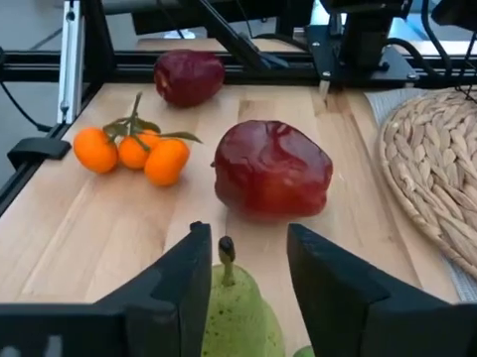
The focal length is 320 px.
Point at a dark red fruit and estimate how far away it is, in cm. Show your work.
Location: (189, 69)
Endpoints: (154, 78), (224, 78)
Span in pixels = 224 - 154 = 70 px
Physical span ≈ 8.4 cm
Distance = focal length * physical span / span in pixels = 320 * 8.4 / 70 = 38.4 cm
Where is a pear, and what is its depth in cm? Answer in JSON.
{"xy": [241, 333], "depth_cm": 12.0}
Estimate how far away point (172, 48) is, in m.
0.546
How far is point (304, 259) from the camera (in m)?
0.089
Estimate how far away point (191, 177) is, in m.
0.310
